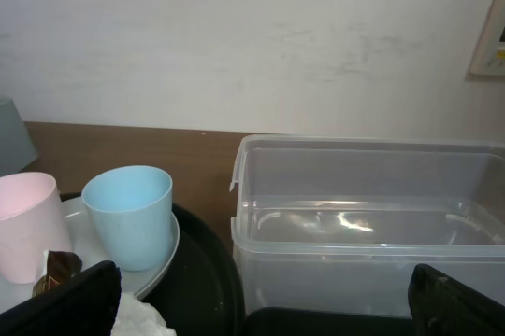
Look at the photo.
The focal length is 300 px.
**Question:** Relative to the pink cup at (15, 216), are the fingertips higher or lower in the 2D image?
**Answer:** Lower

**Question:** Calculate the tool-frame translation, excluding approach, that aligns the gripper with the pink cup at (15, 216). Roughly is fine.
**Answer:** Left by 0.19 m and down by 0.06 m

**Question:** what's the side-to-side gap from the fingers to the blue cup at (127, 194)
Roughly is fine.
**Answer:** Left by 0.13 m

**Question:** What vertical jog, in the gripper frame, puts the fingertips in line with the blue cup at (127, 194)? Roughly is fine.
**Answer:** Down by 0.08 m

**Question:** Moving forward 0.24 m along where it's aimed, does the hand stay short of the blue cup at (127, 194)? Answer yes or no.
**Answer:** No

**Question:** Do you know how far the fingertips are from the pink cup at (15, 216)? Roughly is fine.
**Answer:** 0.24 m

